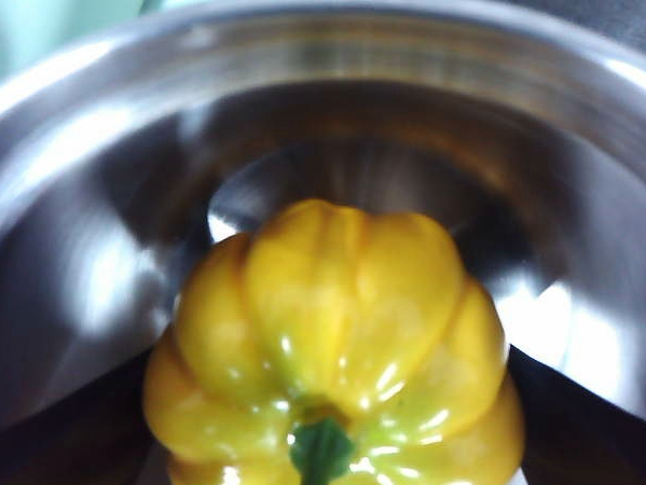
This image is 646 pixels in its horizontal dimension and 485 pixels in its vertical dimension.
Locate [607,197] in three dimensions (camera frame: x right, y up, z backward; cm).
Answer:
(6.2, 1.0, -10.5)

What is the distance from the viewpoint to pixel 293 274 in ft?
0.279

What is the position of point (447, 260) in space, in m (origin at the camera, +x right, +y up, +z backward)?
(0.024, -0.003, -0.092)

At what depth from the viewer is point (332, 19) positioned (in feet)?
0.265

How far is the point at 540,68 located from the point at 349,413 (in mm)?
70

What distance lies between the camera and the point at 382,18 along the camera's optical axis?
8.1cm

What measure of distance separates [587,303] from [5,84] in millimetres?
135

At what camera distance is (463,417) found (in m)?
0.083

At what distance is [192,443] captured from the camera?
0.284ft

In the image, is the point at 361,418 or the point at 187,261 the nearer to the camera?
the point at 361,418

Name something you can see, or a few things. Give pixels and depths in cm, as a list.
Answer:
- glossy yellow-orange ribbed pumpkin (332, 340): 8.2 cm

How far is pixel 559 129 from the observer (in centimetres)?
9.9

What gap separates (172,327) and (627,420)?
8.4 centimetres

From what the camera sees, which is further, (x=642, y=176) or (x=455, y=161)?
(x=455, y=161)

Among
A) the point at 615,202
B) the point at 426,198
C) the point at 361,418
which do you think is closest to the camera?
the point at 361,418

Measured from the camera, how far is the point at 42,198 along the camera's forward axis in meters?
0.097

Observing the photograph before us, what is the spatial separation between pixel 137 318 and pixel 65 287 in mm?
23

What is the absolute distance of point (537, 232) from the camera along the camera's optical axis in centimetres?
12.3
